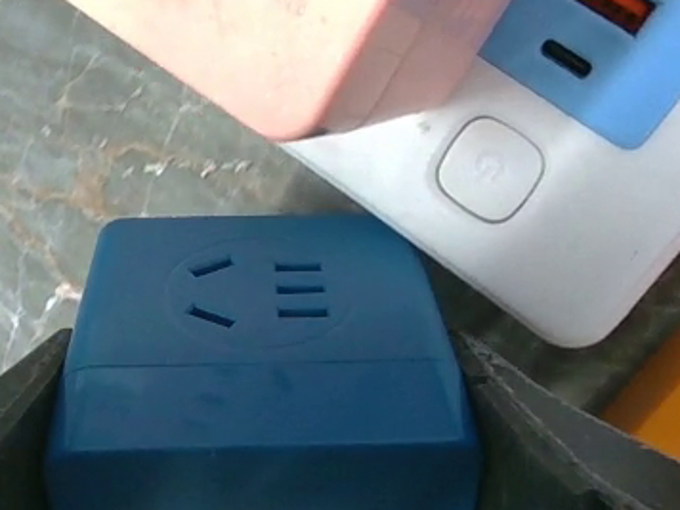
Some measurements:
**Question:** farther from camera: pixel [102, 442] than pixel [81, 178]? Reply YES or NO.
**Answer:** NO

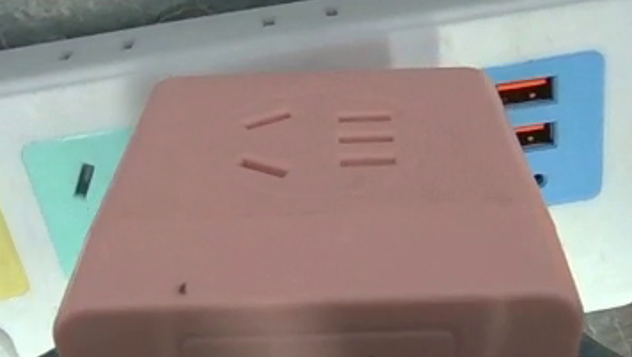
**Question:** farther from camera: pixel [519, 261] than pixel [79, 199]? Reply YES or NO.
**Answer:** NO

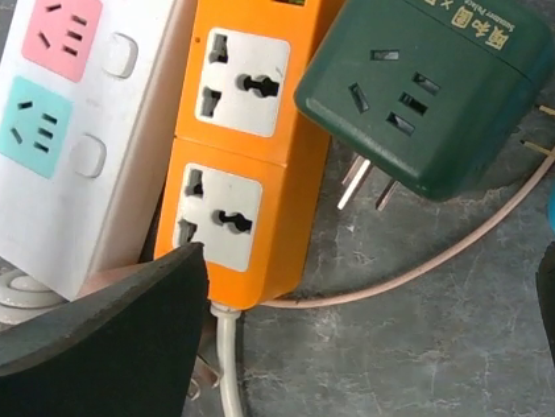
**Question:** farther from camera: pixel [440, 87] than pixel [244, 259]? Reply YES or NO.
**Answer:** NO

